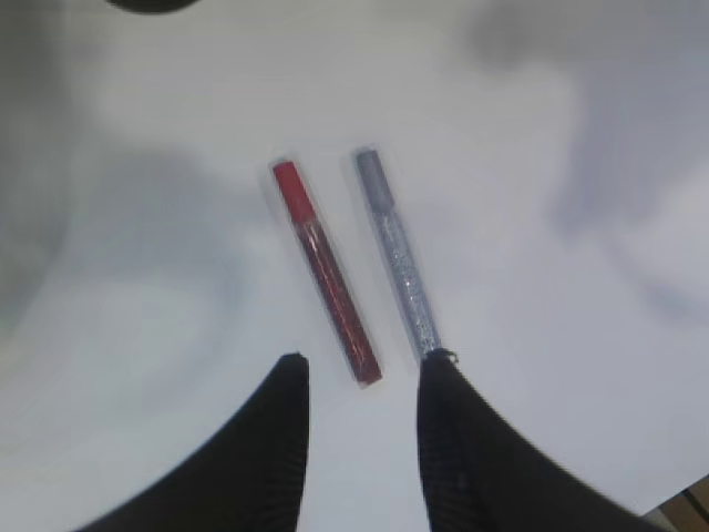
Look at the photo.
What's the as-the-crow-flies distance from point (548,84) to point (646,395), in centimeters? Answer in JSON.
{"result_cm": 19.3}
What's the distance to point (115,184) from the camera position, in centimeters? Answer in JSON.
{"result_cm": 29.0}
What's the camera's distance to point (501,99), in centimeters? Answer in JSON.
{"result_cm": 31.8}
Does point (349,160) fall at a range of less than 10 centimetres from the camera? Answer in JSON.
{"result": false}
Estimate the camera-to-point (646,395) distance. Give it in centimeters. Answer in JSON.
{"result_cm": 32.7}
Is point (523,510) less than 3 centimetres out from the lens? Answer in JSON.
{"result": false}
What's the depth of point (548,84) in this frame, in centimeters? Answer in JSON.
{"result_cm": 32.1}
